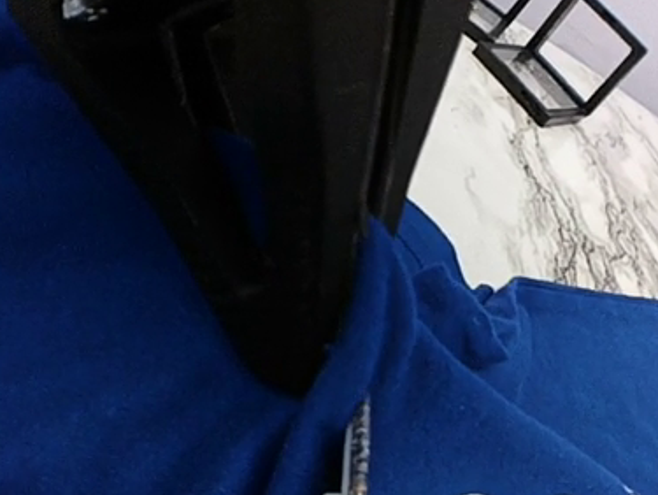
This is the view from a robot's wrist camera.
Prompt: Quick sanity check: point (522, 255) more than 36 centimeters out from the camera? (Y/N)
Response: N

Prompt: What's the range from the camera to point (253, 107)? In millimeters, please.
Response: 67

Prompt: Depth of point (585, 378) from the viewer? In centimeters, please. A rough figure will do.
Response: 22

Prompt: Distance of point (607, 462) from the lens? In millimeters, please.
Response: 195

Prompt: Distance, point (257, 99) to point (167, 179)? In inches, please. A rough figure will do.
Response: 1

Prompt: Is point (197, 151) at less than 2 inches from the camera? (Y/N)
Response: N

